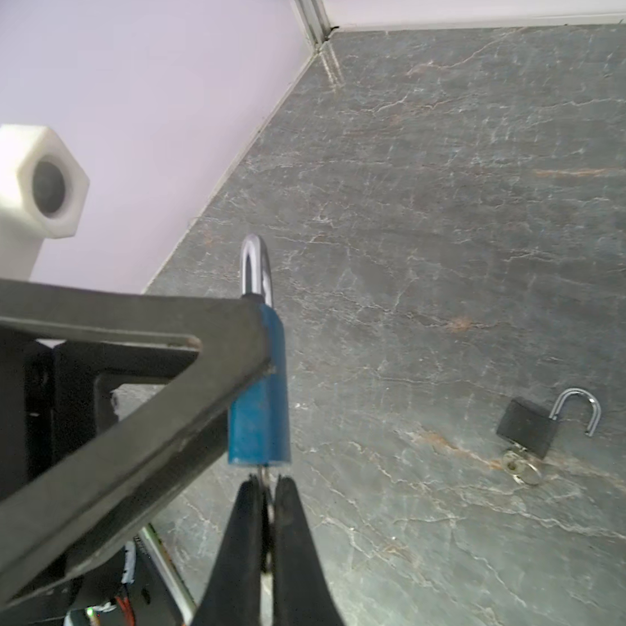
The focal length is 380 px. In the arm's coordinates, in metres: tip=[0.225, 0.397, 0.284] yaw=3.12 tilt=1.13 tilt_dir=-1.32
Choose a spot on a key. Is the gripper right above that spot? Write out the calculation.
Key: pixel (262, 461)
Spot straight below the gripper: (432, 535)
Error right in the image ≈ 0.009 m, ignoring height (the point only appears left of the landing spot because of the viewpoint)
Error up in the image ≈ 0.005 m
Image right, in the arm's axes = (cos(yaw), sin(yaw)) = (cos(3.12), sin(3.12)) = (-1.000, 0.022)
Image up, in the arm's axes = (-sin(yaw), cos(yaw)) = (-0.022, -1.000)
Move = error right × image right + error up × image up = 0.009 × (-1.000, 0.022) + 0.005 × (-0.022, -1.000) = (-0.009, -0.005) m
Target = tip + move = (0.225, 0.397) + (-0.009, -0.005) = (0.216, 0.392) m
Distance to move = √((-0.009)² + (-0.005)²) = 0.010 m
Lined up (within 0.02 m)? 0.010 < 0.02, so yes
